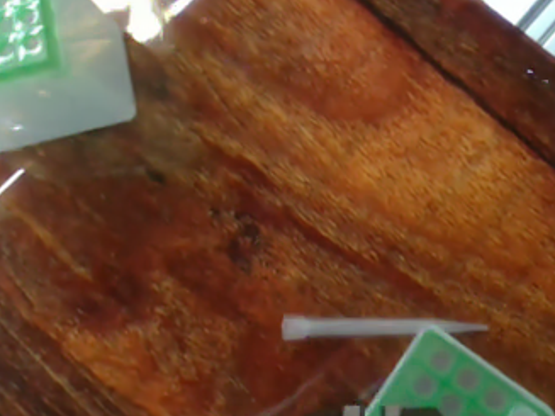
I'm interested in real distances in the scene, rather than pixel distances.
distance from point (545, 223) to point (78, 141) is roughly 0.37 metres
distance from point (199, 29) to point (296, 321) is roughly 0.25 metres
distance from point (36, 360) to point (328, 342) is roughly 0.22 metres
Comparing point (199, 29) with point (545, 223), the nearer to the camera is point (545, 223).
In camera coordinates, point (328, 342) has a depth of 0.57 metres.
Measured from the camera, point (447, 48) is 0.58 metres away.
